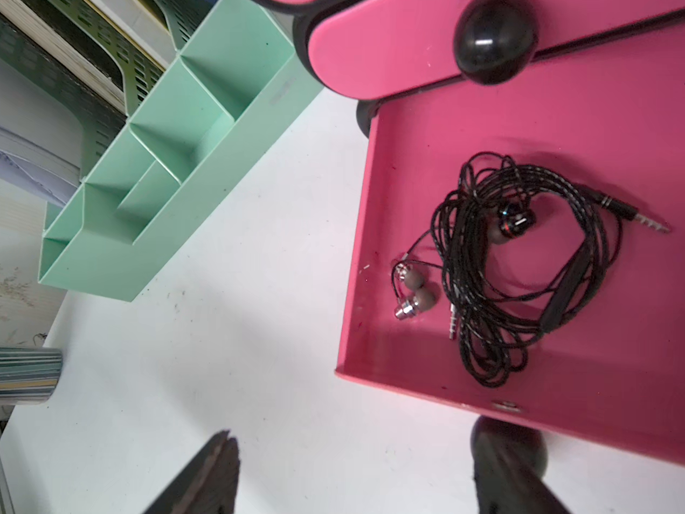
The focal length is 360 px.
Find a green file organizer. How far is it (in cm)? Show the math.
Pixel: (235, 88)
Opposite edges: (68, 288), (281, 30)
Size in pixels = √((281 − 68)² + (288 − 30)²) = 335 px
Real size ≈ 32.8 cm
Distance = focal length × real size ÷ size in pixels = 360 × 32.8 ÷ 335 = 35.2 cm
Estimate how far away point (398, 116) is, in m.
0.23
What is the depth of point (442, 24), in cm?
15.0
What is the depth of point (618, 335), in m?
0.16
